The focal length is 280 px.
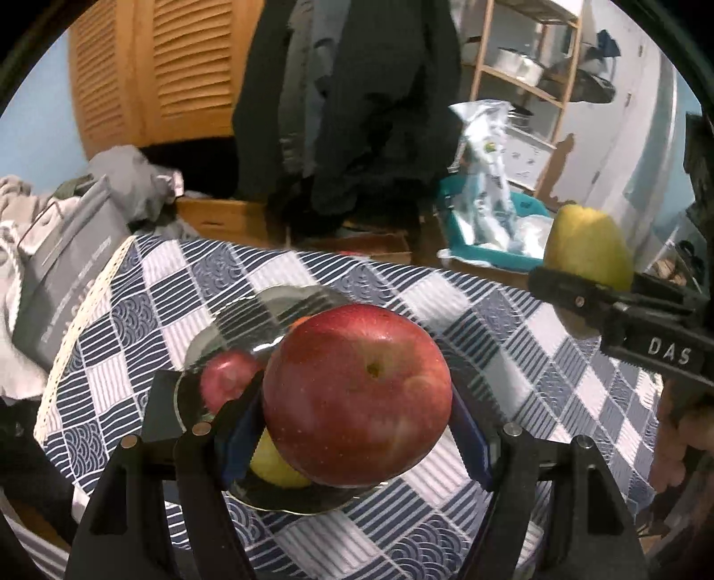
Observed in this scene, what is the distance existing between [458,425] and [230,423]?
0.255 ft

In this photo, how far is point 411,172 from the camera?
550 mm

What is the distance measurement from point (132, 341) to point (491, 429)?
0.406m

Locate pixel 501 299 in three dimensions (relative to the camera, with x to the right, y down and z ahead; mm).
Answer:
(219, -2, 369)

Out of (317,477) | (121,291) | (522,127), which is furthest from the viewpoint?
(522,127)

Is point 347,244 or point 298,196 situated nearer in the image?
point 298,196

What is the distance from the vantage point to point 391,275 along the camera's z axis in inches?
14.49

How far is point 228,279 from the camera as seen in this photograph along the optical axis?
348 millimetres

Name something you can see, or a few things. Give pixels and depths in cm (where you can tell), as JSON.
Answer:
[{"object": "teal crate", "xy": [489, 254], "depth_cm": 49.0}, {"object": "wooden shelf", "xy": [517, 82]}, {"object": "yellow fruit", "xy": [271, 469], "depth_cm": 18.6}, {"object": "grey bag", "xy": [63, 271]}, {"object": "smaller red apple", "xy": [227, 378], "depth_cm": 22.6}, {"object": "big red apple", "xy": [358, 395], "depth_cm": 7.7}]

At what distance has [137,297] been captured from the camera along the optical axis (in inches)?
12.12

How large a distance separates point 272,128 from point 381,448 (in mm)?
563

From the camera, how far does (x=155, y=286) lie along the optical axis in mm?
325

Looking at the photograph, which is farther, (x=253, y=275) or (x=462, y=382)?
(x=253, y=275)

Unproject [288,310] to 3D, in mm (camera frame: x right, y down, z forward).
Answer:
(-82, 12, 334)

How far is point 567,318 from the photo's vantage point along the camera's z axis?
0.125m

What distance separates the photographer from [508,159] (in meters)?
0.605

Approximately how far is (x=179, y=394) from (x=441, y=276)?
0.357 m

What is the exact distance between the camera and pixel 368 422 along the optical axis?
0.075m
